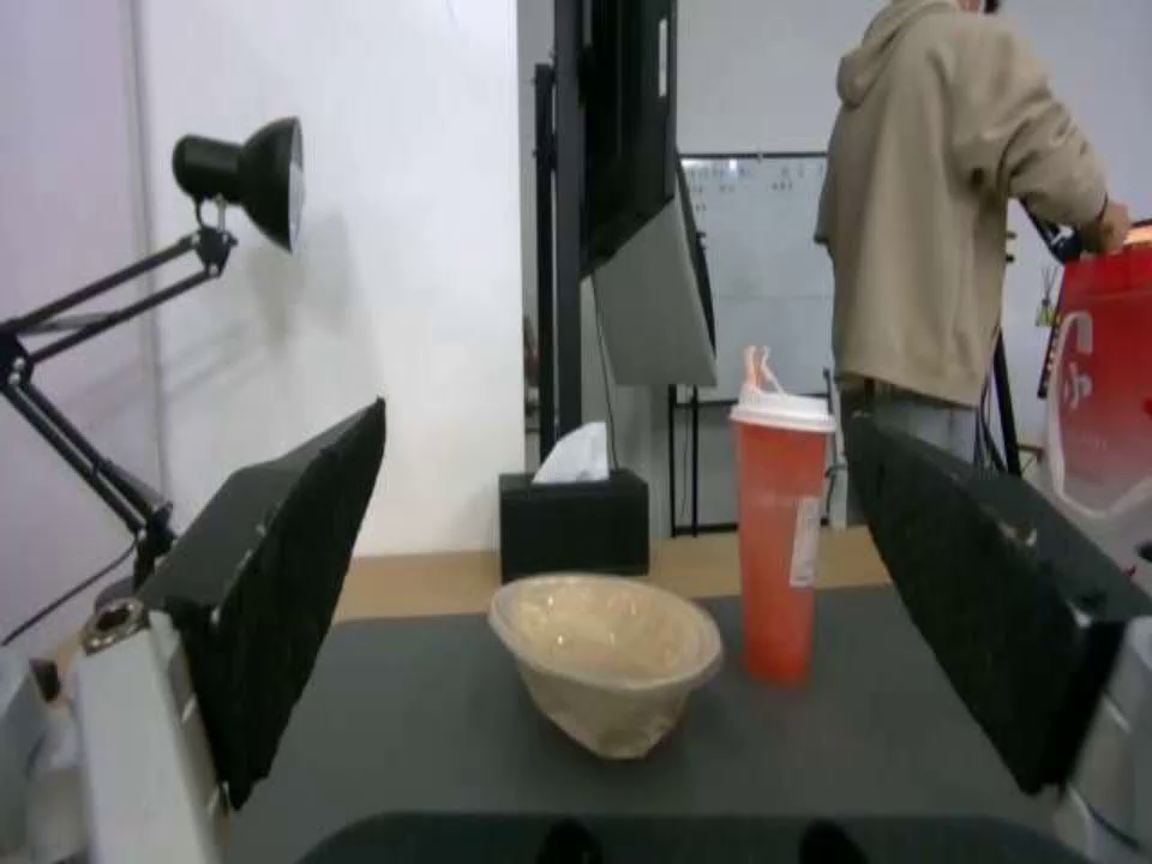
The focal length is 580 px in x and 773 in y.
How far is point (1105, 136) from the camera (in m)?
2.986
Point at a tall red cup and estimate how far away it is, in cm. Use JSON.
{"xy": [784, 527], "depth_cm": 50.2}
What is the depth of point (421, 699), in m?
0.512
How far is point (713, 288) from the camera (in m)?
2.822
